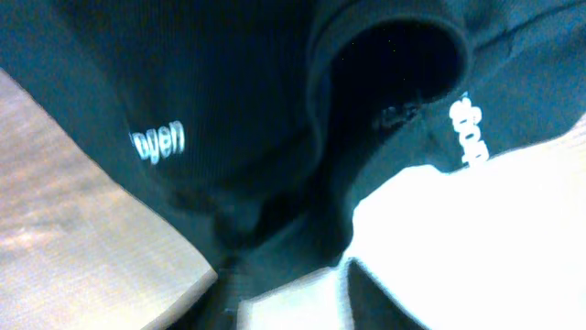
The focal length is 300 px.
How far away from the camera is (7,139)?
0.155 metres

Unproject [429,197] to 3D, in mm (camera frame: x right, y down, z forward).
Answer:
(79, 19, 174)

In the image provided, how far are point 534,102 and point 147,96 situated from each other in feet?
0.539

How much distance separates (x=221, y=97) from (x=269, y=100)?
2.0cm

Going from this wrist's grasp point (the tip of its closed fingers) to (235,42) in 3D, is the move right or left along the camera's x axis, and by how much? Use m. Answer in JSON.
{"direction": "left", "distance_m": 0.022}

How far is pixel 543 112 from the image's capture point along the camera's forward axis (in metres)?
0.132

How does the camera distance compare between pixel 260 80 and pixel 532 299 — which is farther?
pixel 532 299

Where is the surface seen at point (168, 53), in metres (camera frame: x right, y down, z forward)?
(-0.050, -0.044, 0.116)

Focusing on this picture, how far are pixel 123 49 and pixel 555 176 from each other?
229 mm

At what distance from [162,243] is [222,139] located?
0.102 meters

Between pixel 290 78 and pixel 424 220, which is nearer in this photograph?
pixel 290 78

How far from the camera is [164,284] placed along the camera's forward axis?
0.204 meters

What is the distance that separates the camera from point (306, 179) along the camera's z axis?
0.422ft

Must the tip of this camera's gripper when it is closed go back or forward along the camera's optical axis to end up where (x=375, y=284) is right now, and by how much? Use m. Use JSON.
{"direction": "back", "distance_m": 0.021}

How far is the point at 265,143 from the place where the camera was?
0.416ft

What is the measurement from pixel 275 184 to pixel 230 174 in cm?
2.0

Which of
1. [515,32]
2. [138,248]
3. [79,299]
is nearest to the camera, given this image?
[515,32]

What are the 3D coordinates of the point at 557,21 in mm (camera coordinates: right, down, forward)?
(104, -57, 117)

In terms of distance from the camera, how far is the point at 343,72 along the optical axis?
113 mm

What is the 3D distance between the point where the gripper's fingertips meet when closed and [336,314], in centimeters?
15.0

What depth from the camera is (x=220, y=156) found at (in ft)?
0.418

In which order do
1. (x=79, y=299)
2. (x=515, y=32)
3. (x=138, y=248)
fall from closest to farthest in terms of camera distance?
(x=515, y=32) < (x=138, y=248) < (x=79, y=299)

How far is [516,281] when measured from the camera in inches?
8.10

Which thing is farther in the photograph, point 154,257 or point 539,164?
point 154,257

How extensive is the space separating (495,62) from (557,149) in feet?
0.277

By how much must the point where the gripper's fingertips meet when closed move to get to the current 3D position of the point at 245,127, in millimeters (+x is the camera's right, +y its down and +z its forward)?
(-20, -49, 29)

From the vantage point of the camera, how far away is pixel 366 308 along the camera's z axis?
0.066m
